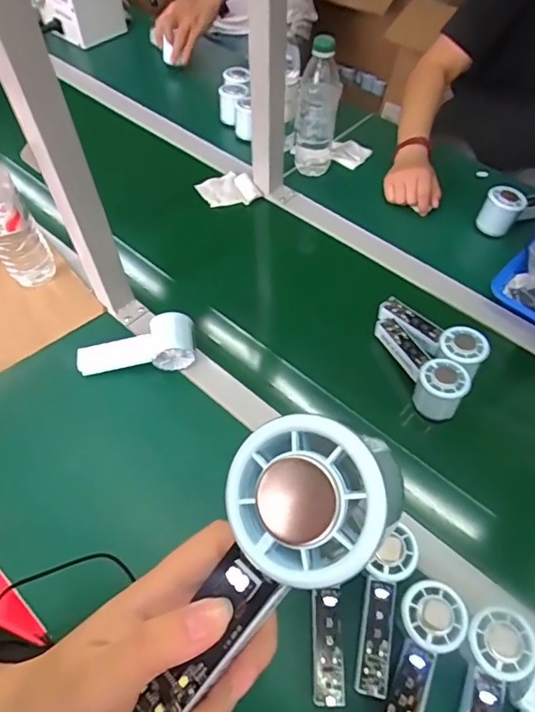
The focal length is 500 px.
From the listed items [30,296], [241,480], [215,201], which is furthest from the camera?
[215,201]

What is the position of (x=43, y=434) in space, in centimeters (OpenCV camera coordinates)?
(-28.0, 9.8, 62.0)

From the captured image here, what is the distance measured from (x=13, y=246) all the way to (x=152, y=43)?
741 millimetres

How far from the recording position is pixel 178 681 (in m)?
0.192

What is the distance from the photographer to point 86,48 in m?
1.156

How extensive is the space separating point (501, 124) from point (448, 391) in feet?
2.561

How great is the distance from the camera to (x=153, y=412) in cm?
64.5

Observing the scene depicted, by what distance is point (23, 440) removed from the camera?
2.025 ft

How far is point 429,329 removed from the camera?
0.639m

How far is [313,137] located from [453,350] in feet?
1.418

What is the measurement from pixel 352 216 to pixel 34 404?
58.2 cm

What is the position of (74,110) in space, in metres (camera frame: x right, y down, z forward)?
(-0.375, -0.476, 0.963)

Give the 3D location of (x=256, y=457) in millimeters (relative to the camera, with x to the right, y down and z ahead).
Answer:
(-4, 37, 180)

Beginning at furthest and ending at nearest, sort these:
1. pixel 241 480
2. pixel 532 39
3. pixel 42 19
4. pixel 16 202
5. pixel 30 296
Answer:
1. pixel 42 19
2. pixel 532 39
3. pixel 30 296
4. pixel 16 202
5. pixel 241 480

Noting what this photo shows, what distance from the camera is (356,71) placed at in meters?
1.742

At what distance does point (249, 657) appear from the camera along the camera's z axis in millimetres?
205

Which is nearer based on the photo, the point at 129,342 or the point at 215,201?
the point at 129,342

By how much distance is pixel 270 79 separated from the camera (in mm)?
712

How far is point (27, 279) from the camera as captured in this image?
2.316 ft

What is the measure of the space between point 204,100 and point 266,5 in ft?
2.460

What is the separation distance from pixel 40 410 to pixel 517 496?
0.667 metres

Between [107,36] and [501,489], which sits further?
[107,36]

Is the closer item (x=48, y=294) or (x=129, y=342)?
(x=129, y=342)
